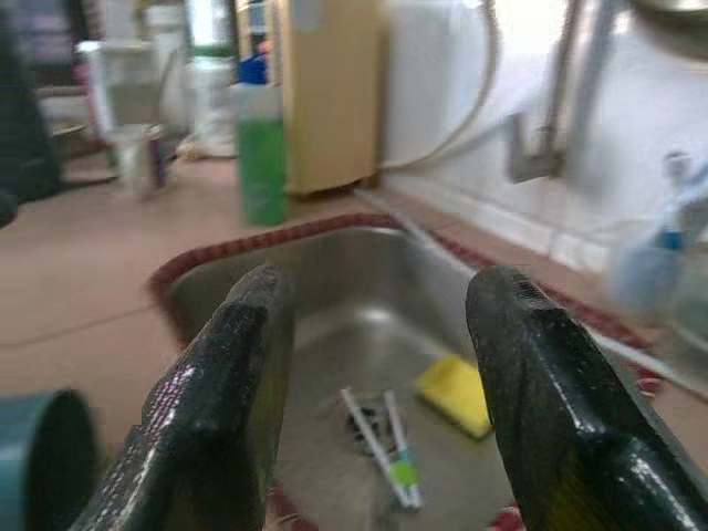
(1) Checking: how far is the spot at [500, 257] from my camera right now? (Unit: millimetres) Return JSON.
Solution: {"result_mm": 519}
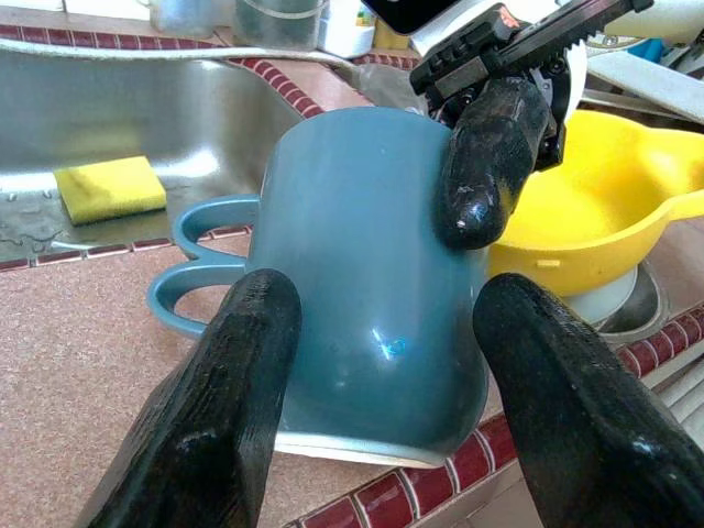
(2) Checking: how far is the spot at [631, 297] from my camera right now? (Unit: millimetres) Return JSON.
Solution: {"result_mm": 228}
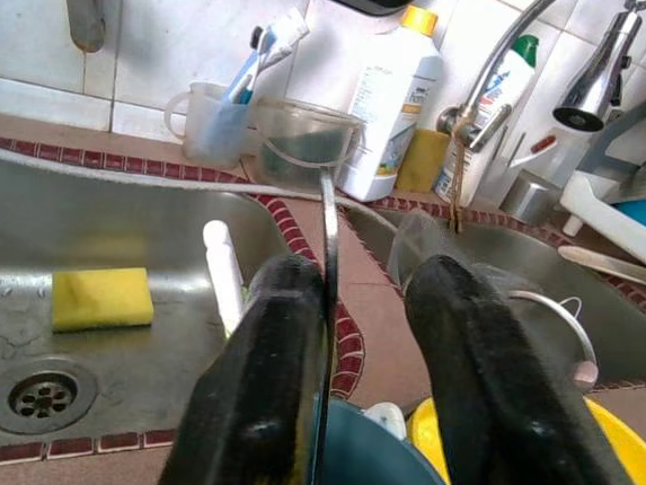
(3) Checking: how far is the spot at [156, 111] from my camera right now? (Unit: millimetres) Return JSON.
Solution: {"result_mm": 526}
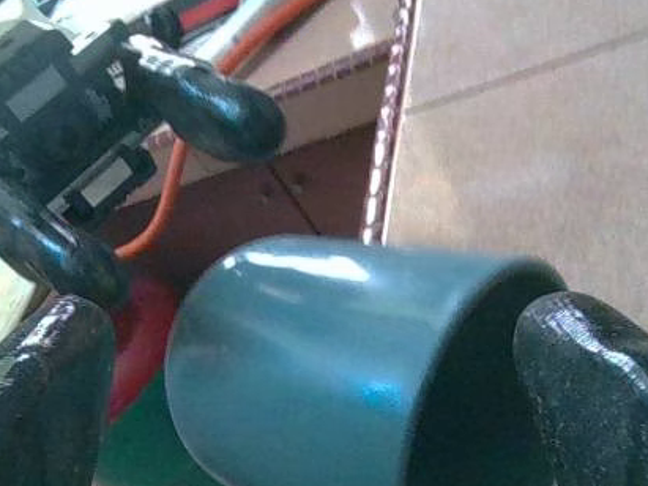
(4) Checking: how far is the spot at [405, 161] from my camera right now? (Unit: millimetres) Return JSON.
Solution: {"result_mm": 286}
